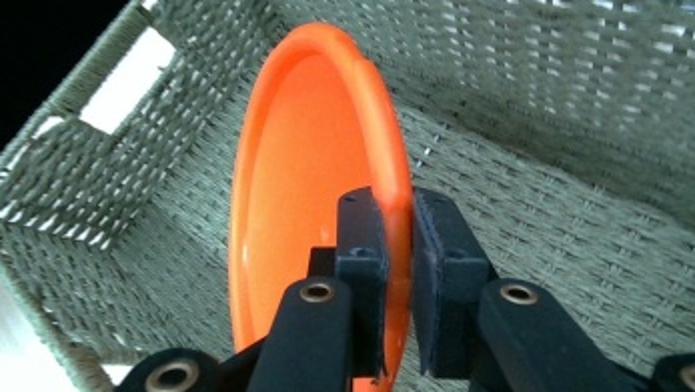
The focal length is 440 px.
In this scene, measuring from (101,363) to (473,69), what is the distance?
26.2 centimetres

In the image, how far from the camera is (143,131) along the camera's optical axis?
0.33 m

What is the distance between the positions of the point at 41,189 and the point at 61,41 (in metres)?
0.42

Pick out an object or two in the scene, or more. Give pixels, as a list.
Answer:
- orange plate [305, 191]

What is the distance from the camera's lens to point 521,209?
26.1 centimetres

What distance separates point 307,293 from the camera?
71mm

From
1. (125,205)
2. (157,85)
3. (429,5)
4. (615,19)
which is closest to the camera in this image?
(615,19)

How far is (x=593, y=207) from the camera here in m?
0.25

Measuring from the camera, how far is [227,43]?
1.150ft

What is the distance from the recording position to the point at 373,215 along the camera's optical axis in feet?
0.30

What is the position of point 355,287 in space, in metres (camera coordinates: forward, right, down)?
(0.075, 0.001, 0.016)

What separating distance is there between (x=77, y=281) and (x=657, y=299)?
336 mm

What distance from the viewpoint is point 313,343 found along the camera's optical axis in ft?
0.19

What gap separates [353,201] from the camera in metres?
0.10

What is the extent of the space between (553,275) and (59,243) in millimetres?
328

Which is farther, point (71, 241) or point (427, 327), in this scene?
point (71, 241)

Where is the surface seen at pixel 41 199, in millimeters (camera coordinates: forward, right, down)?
(299, -211, 2)

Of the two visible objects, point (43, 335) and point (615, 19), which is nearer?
point (615, 19)
